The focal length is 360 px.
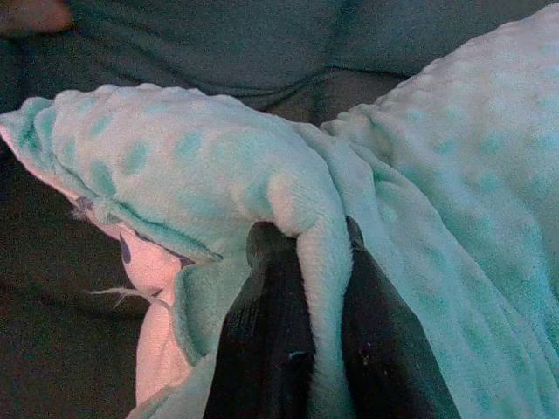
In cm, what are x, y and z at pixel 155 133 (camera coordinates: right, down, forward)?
(-3.9, -2.3, 10.8)

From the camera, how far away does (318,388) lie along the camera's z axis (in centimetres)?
6.0

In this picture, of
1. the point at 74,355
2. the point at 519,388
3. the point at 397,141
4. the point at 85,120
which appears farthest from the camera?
the point at 74,355

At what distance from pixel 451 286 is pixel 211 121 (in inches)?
3.58

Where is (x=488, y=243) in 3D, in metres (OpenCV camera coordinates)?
(0.079, 0.013, 0.134)

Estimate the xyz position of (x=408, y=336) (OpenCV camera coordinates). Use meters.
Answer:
(0.022, 0.022, 0.062)

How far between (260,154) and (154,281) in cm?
7.6

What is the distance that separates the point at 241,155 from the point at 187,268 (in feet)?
0.16

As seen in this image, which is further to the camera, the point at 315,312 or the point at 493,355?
the point at 493,355

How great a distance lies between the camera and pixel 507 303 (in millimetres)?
120

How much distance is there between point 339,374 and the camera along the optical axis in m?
0.06

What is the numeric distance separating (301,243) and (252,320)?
1.9 centimetres

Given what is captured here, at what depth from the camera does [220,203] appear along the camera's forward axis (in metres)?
0.10

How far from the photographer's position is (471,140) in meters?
0.16

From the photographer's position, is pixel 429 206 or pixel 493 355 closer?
pixel 493 355

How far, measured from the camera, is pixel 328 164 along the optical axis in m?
0.12

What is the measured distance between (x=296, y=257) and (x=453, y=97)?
0.501 ft

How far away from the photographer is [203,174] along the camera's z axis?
9.6 centimetres

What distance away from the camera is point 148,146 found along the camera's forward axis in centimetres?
10.7

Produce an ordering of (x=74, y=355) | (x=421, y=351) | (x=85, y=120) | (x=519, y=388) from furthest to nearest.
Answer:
(x=74, y=355), (x=85, y=120), (x=519, y=388), (x=421, y=351)

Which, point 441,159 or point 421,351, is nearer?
point 421,351

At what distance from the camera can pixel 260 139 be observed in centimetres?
9.4

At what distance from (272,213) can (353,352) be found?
1.40 inches
